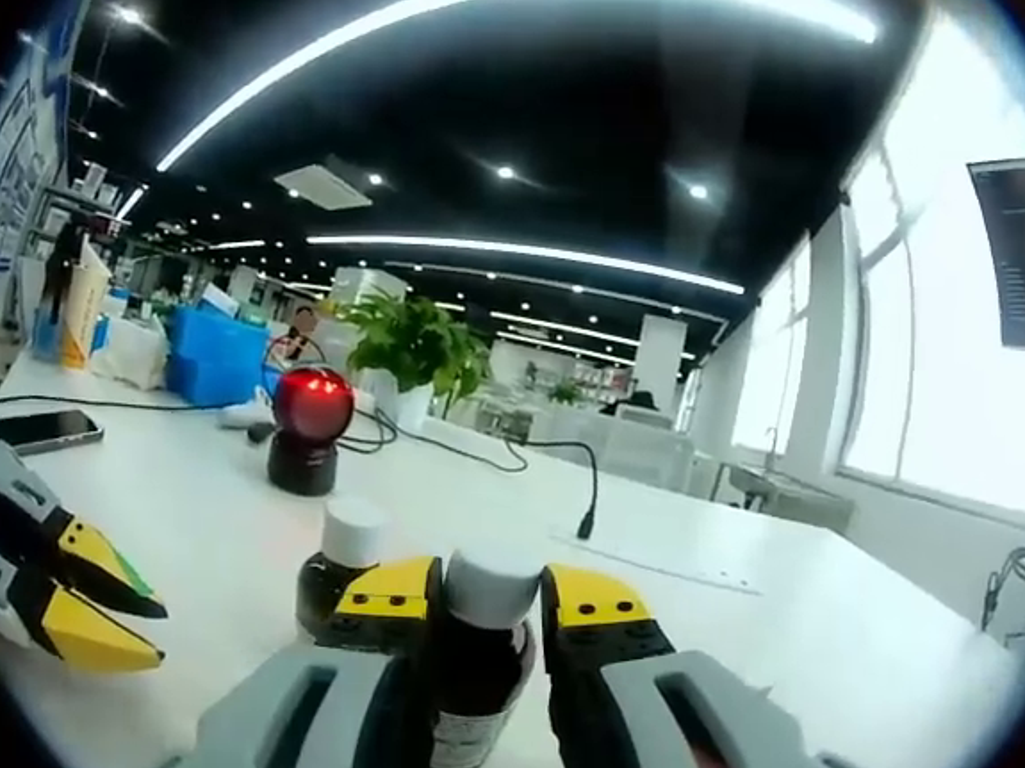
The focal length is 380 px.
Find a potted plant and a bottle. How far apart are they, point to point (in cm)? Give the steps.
Potted plant: pixel (434, 357), depth: about 80.3 cm
Bottle: pixel (483, 637), depth: about 9.4 cm
Offset in the image plane: about 19.8 cm
Depth offset = 80.3 - 9.4 = 70.9 cm
Distance = sqrt(offset in the image plane^2 + depth offset^2) = sqrt(19.8^2 + 70.9^2) = 73.6 cm
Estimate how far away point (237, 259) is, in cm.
497.4
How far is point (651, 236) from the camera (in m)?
3.370
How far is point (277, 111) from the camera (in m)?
2.350
